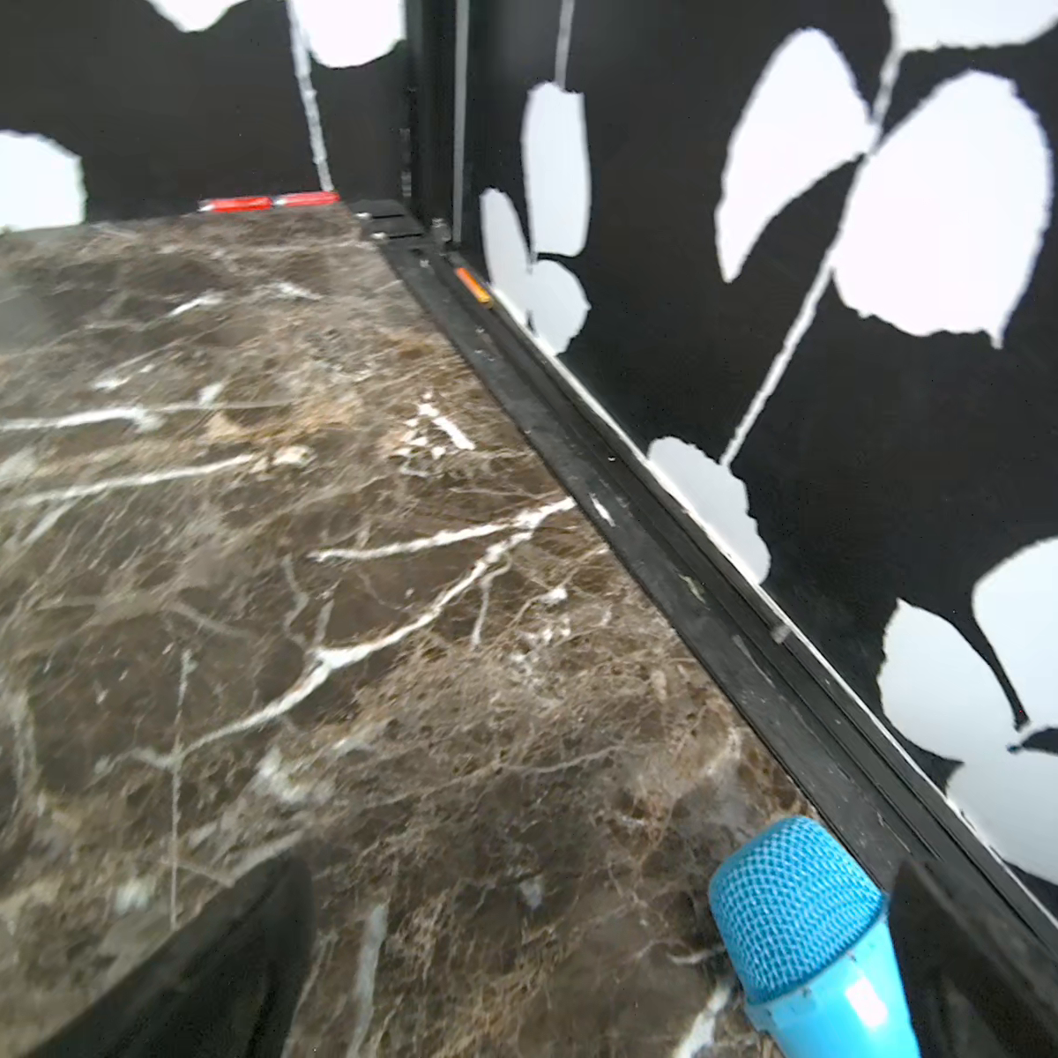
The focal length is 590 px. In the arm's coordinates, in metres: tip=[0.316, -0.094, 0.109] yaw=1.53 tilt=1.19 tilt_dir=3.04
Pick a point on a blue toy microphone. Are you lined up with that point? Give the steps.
Blue toy microphone: at (798, 905)
Where the gripper would land, going straight down: (539, 980)
Error right in the picture ≈ 0.064 m
Error up in the picture ≈ 0.012 m
Picture right, in the arm's axes = (cos(yaw), sin(yaw)) = (cos(1.53), sin(1.53)) = (0.041, 0.999)
Picture up, in the arm's axes = (-sin(yaw), cos(yaw)) = (-0.999, 0.041)
Move = error right × picture right + error up × picture up = 0.064 × (0.041, 0.999) + 0.012 × (-0.999, 0.041) = (-0.009, 0.064) m
Goal = tip + move = (0.316, -0.094) + (-0.009, 0.064) = (0.307, -0.030) m
Length of the move = √((-0.009)² + 0.064²) = 0.065 m
Lined up (within 0.02 m)? 0.065 ≥ 0.02, so no
